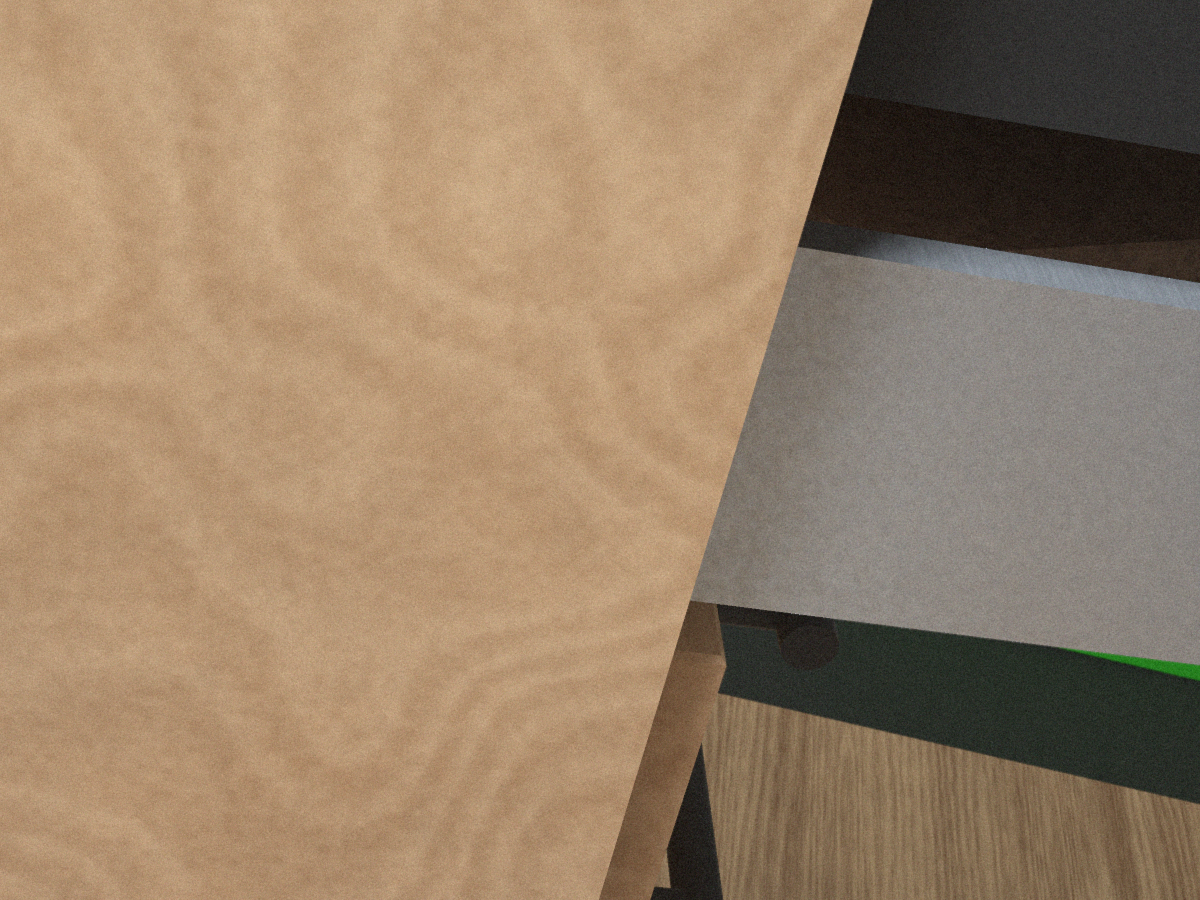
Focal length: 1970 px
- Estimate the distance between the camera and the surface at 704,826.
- 43.1 cm
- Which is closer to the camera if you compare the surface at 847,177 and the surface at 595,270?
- the surface at 595,270
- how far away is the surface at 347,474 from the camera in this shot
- 26.0 cm
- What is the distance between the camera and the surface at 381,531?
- 26.6 cm
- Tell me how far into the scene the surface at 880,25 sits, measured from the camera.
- 24.1 cm
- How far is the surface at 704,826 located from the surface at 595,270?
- 21.5 cm
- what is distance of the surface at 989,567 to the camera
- 29.2 cm
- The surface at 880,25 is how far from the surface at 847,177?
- 6.1 cm
